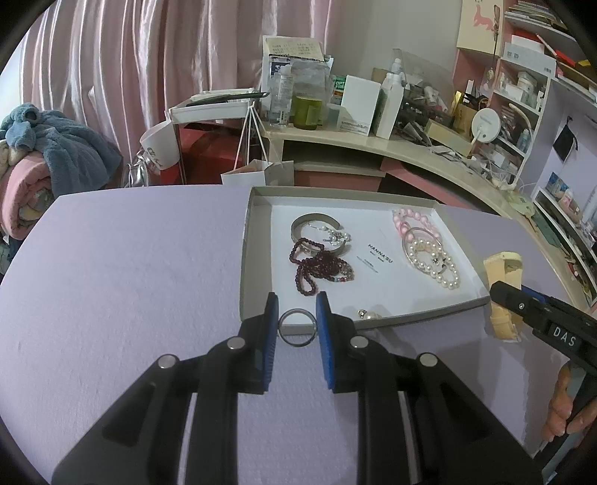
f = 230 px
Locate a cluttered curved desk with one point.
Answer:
(x=373, y=146)
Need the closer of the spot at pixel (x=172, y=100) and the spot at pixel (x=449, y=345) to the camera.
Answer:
spot at pixel (x=449, y=345)
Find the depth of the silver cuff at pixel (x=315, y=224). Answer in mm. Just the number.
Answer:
284
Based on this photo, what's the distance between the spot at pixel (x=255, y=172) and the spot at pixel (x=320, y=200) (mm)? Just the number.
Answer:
281
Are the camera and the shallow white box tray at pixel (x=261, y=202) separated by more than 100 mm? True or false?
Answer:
true
